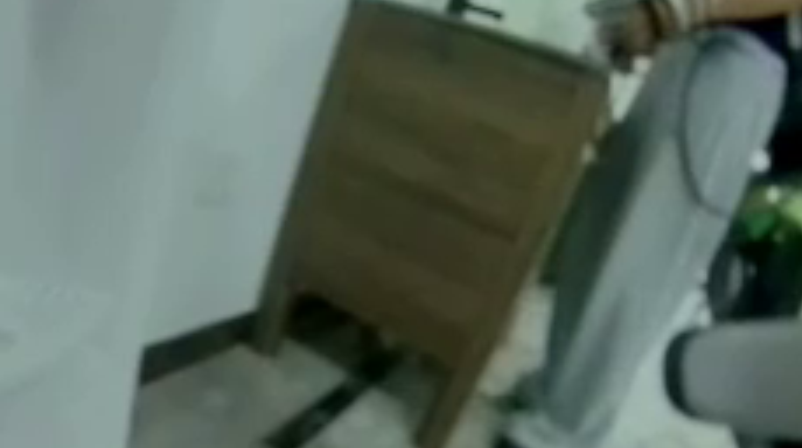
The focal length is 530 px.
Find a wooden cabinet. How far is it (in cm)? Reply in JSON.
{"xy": [432, 187], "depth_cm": 87.9}
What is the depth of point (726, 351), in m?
0.111
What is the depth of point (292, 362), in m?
1.085
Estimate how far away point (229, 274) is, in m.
0.936
